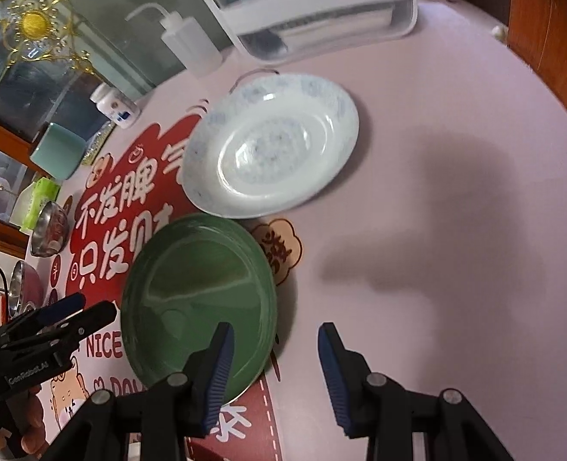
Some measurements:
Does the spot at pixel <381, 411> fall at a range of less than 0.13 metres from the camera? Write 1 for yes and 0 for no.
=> 1
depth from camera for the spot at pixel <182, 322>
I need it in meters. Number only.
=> 0.218
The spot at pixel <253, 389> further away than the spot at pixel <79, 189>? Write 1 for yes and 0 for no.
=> 0
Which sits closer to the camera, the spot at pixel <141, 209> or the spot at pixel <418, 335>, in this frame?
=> spot at pixel <418, 335>
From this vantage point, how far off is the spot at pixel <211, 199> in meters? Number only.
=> 0.235
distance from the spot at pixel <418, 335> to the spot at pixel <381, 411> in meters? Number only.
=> 0.121
